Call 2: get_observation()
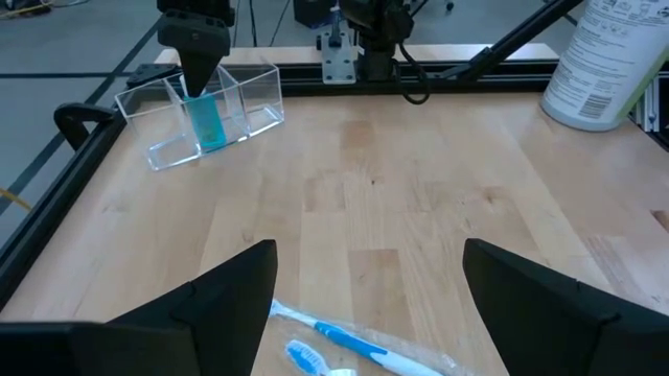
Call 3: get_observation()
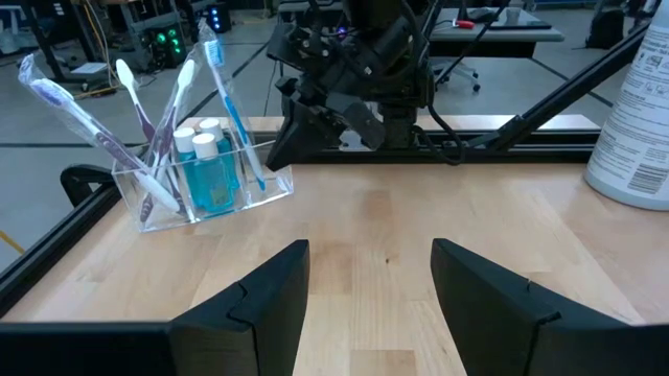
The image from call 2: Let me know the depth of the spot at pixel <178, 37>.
27.6 cm

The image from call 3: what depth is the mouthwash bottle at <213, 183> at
38.4 cm

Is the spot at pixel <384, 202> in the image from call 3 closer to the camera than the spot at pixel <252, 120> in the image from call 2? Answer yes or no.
Yes

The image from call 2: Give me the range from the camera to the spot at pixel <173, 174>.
39.8 cm

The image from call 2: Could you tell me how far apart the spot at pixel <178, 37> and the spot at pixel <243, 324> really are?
27.5 cm

